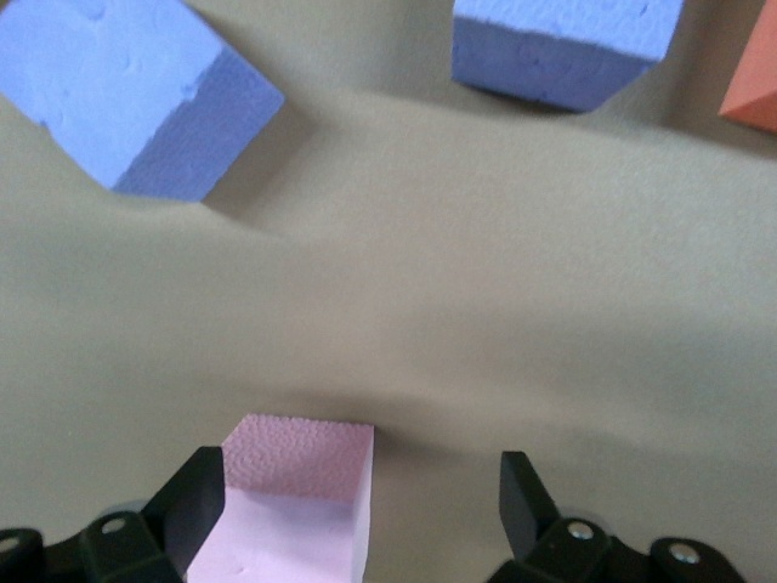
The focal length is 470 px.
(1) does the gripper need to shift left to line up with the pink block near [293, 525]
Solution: yes
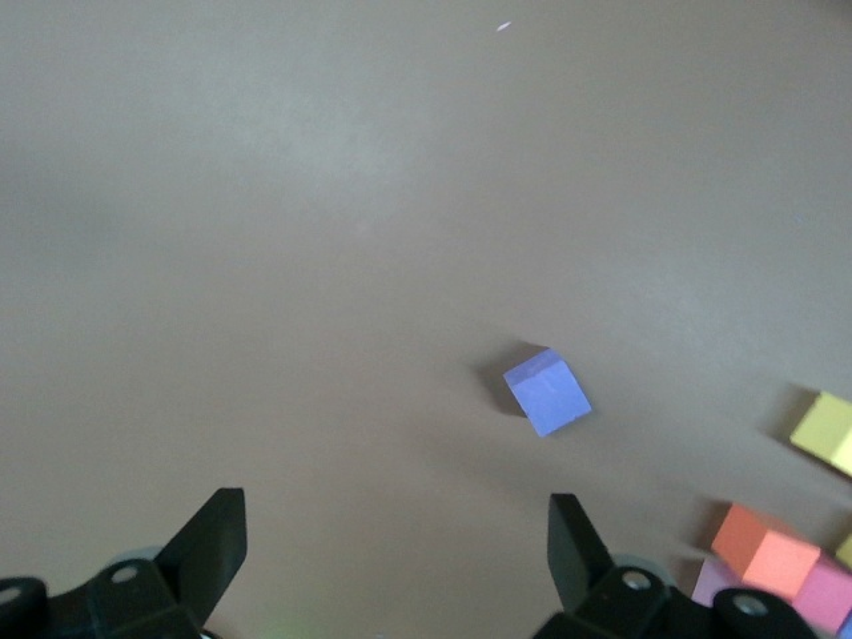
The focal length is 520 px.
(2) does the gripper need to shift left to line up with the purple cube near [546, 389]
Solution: no
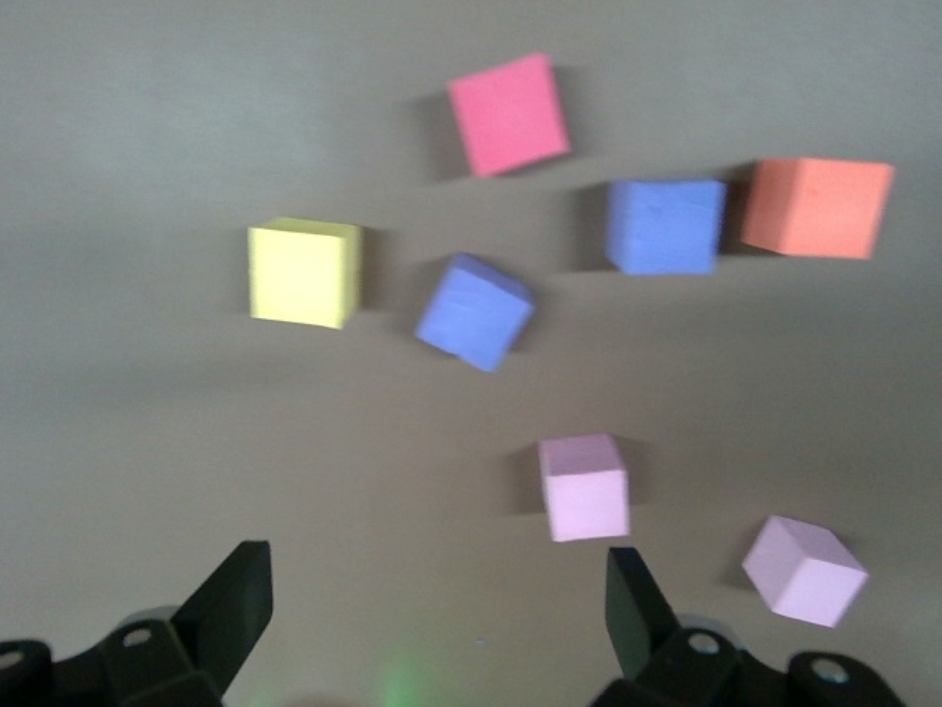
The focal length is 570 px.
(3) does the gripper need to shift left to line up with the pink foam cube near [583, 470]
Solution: no
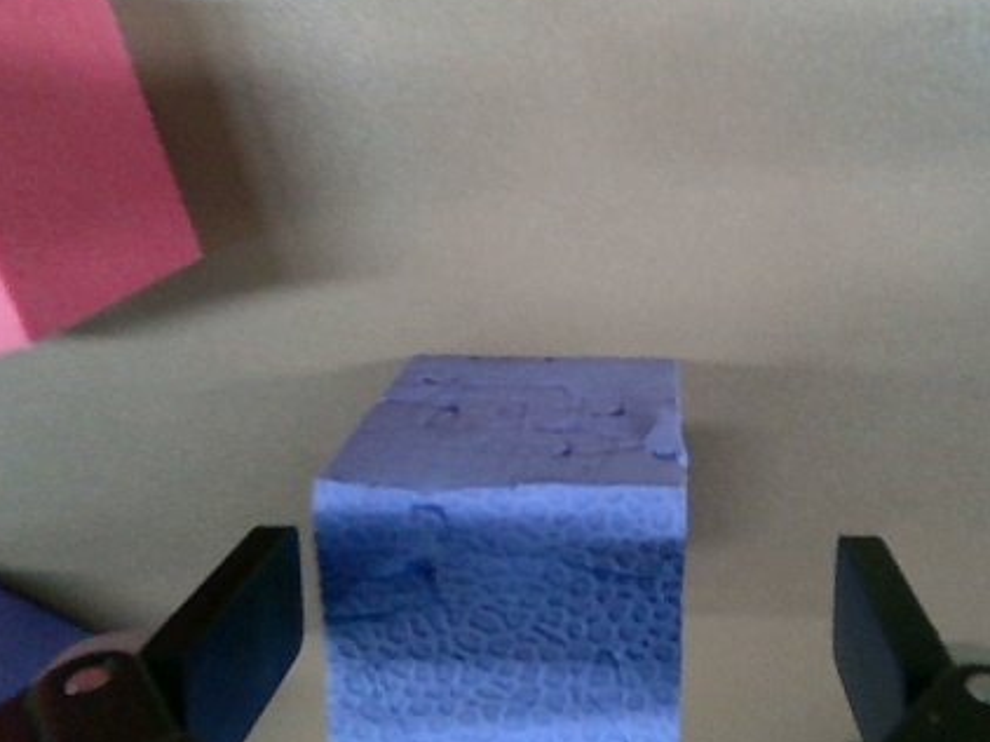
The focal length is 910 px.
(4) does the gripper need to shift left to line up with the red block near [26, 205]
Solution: yes
